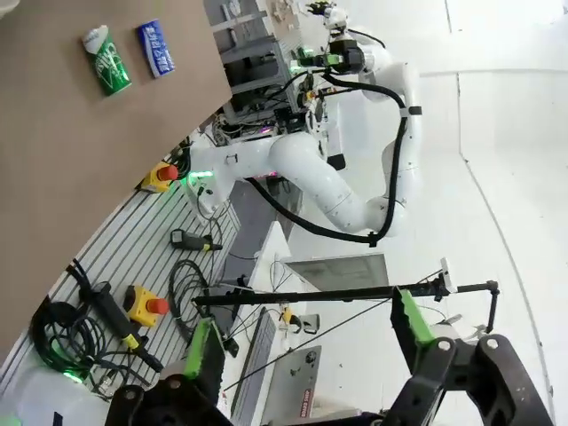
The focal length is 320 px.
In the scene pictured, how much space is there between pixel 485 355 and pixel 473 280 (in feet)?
10.587

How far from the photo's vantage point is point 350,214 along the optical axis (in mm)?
885

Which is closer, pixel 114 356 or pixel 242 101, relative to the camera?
pixel 114 356

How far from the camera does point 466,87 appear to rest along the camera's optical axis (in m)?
3.647

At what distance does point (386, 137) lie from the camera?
4.372 m

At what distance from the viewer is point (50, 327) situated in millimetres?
453

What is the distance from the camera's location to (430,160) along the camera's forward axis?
4.353 metres

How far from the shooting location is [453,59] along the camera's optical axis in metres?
3.459

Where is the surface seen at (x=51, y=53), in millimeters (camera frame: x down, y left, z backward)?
(-267, 374, -370)

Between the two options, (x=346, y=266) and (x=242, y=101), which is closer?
(x=346, y=266)

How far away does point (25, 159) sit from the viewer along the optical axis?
345 millimetres

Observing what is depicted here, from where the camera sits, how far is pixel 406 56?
3.634m

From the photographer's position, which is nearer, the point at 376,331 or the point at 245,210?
the point at 376,331

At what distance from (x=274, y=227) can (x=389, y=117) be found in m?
3.497

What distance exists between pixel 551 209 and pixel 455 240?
1.422 metres

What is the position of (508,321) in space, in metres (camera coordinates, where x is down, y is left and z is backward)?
(0.908, -1.987, -2.262)

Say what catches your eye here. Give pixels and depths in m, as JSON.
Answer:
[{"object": "blue can", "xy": [155, 49], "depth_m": 0.585}, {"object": "green can", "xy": [106, 59], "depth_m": 0.449}]

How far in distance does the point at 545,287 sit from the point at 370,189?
257.9 centimetres
